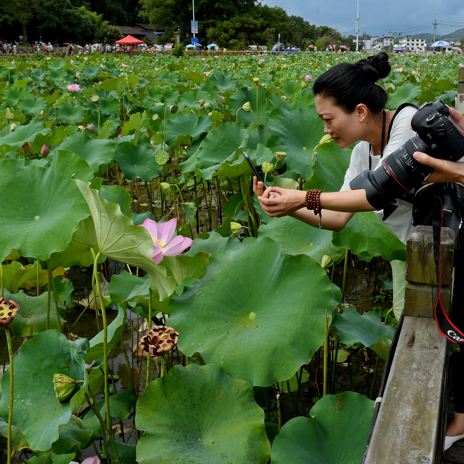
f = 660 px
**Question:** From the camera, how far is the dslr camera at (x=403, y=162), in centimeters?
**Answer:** Roughly 138.0 centimeters.

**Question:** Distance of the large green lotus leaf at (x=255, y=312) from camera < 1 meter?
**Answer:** no

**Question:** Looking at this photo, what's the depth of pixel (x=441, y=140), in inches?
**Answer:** The depth is 51.0 inches.

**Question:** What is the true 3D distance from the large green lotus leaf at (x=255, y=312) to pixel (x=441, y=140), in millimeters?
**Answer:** Around 710 millimeters.

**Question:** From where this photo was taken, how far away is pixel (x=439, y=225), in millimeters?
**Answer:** About 1418 millimeters from the camera.

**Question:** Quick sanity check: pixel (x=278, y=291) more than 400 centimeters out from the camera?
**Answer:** no

